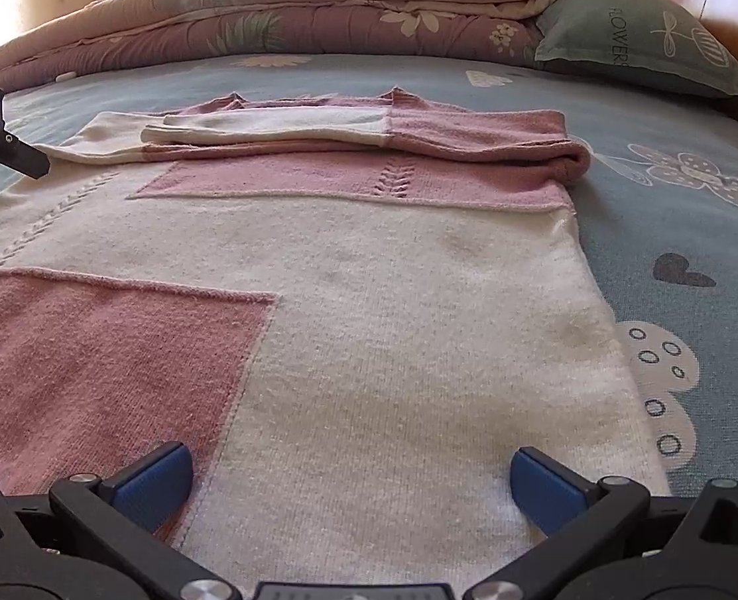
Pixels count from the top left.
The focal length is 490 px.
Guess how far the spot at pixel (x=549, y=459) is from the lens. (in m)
The camera is 0.118 meters from the spot at pixel (x=549, y=459).
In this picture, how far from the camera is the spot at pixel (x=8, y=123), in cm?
The depth is 62.2 centimeters.
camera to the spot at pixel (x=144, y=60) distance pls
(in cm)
Depth: 96.0 centimeters.
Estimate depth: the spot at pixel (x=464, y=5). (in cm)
87.2 centimeters from the camera.
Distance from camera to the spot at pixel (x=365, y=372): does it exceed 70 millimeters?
Yes
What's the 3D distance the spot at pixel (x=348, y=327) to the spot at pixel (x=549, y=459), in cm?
About 9.9 centimeters, straight-line.
